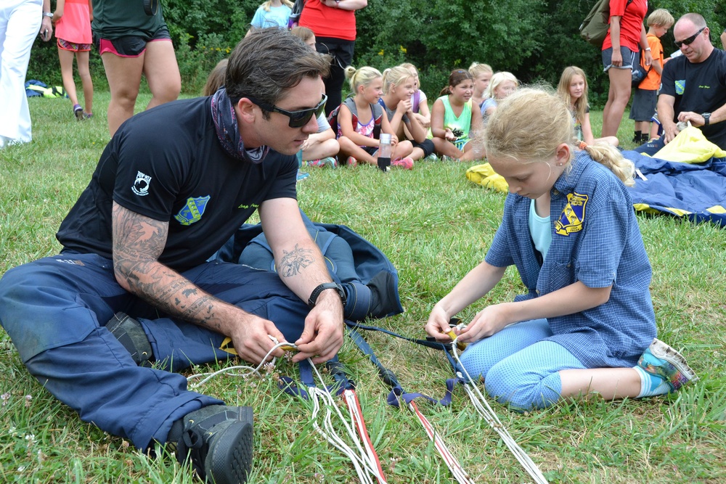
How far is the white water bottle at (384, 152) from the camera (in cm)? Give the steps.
Edges: (385, 133), (383, 171)
Physical size ≈ 38.6 cm
Apparent size = √((385 − 383)² + (171 − 133)²) = 38 px
Focal length ≈ 650 px
Depth = focal length × physical size / apparent size = 650 × 38.6 / 38 = 660.3 cm
